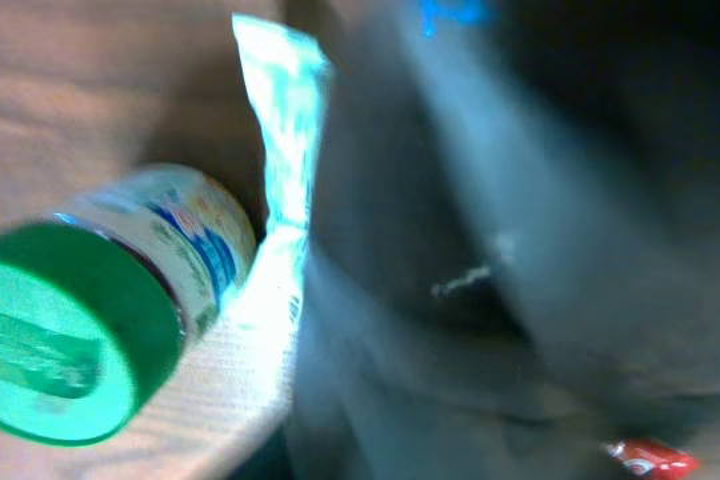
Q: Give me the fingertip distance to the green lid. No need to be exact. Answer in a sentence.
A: Distance from the claw tips to the green lid is estimated at 3 in.
